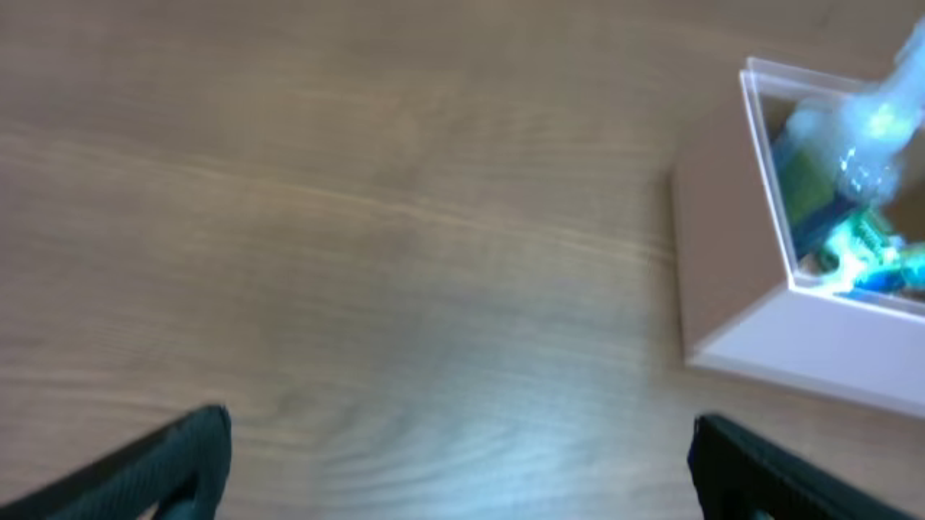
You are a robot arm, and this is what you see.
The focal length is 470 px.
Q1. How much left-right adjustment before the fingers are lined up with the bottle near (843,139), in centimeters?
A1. right: 22.8 cm

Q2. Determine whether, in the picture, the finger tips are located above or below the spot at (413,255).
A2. below

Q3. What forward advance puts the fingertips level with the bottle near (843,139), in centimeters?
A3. 21.2 cm

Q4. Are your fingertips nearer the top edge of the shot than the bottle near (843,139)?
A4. no

